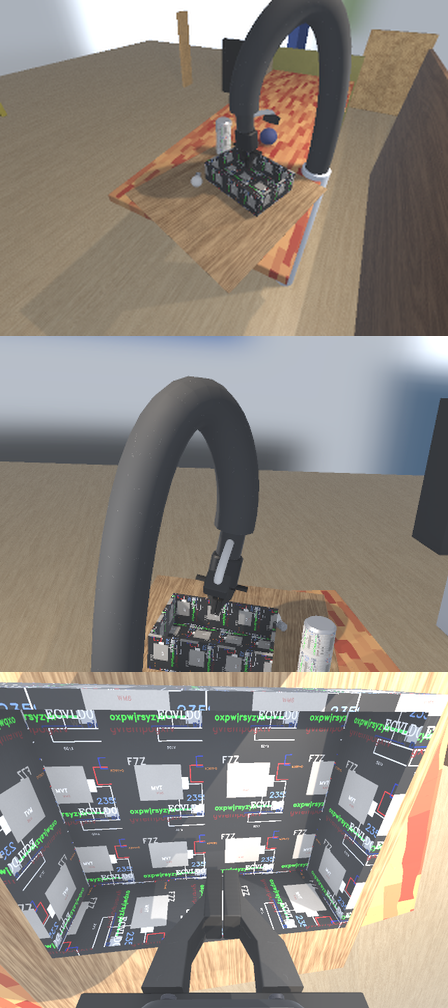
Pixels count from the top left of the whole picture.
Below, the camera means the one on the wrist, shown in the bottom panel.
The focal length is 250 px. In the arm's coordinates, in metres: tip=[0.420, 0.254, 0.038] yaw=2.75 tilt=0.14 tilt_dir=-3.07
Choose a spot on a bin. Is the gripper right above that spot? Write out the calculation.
Bin: at (197, 802)
Where the gripper would land: (210, 818)
Offset right in the picture ≈ -0.011 m
Offset up in the picture ≈ 0.015 m
Picture right, in the arm's axes = (cos(yaw), sin(yaw)) = (cos(2.75), sin(2.75)) = (-0.924, 0.382)
Picture up, in the arm's axes = (-sin(yaw), cos(yaw)) = (-0.382, -0.924)
Move = offset right × picture right + offset up × picture up = -0.011 × (-0.924, 0.382) + 0.015 × (-0.382, -0.924) = (0.004, -0.018) m
Target = tip + move = (0.420, 0.254) + (0.004, -0.018) = (0.424, 0.236) m
Distance to move = √(0.004² + (-0.018)²) = 0.018 m
Lined up (within 0.02 m)? 0.018 < 0.02, so yes
